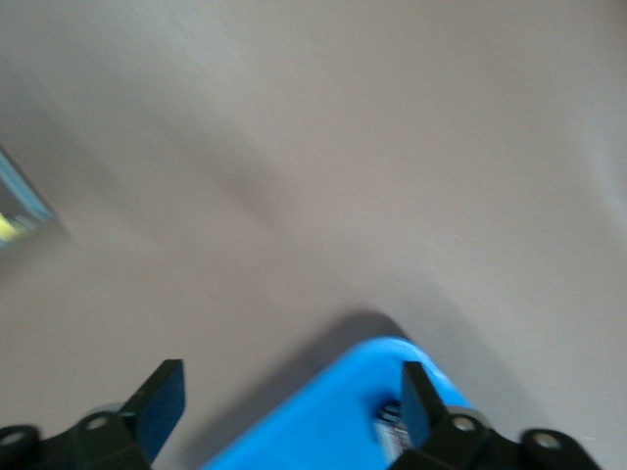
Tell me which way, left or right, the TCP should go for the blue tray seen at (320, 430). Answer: right
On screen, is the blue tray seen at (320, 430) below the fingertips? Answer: yes
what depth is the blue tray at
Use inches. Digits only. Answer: 12.6
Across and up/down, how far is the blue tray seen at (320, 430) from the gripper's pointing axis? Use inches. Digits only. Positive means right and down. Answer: 0.5, 4.4
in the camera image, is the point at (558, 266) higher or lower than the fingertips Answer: higher
